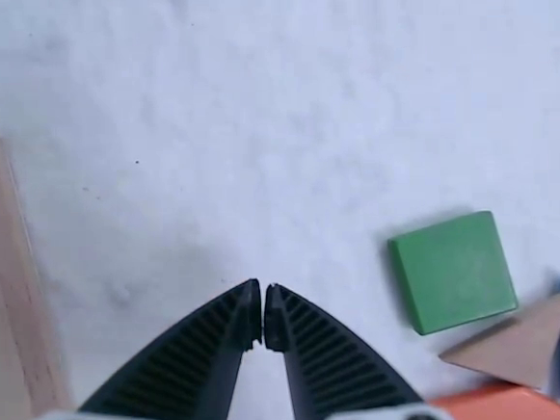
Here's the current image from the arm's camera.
- What's the grasp width for the green square at (451,270)? In m, please. Roughly is fine.
- 0.04 m wide.
- So how far away from us is the green square at (451,270) in this picture? In m, please. Roughly is fine.
- The green square at (451,270) sits about 0.16 m away.
- distance the tan triangle at (514,351) and the green square at (451,270)
In m, please. Roughly is fine.
- It comes to 0.04 m.
